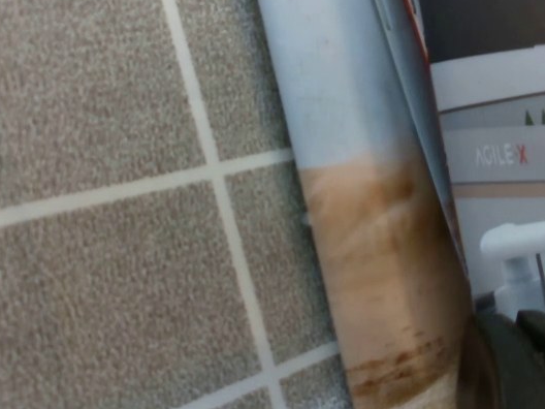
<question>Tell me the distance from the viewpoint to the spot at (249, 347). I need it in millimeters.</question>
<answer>Around 111 mm.</answer>
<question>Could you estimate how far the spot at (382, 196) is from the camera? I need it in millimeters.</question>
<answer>That's 125 mm.</answer>
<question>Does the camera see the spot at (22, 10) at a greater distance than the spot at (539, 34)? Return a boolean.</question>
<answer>false</answer>
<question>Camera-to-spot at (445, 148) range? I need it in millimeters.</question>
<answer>Close to 128 mm.</answer>
